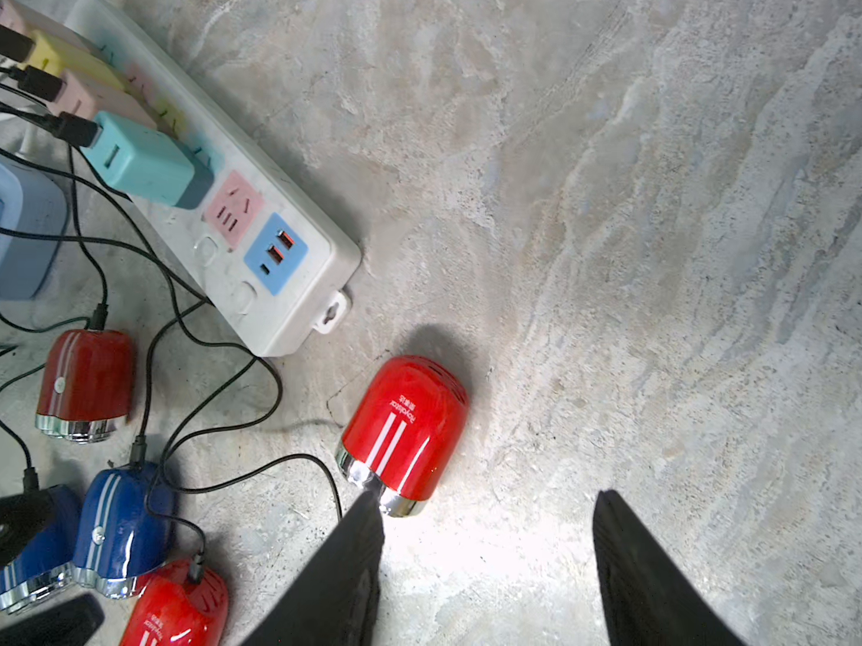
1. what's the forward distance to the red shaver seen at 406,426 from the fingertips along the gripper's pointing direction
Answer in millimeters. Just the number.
83
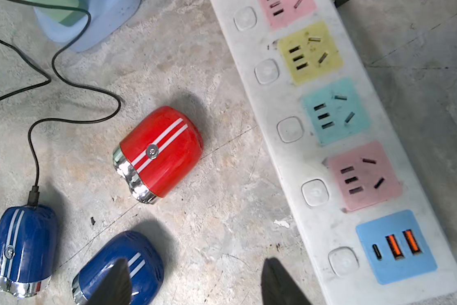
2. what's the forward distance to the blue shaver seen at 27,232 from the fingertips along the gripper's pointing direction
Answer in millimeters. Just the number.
112
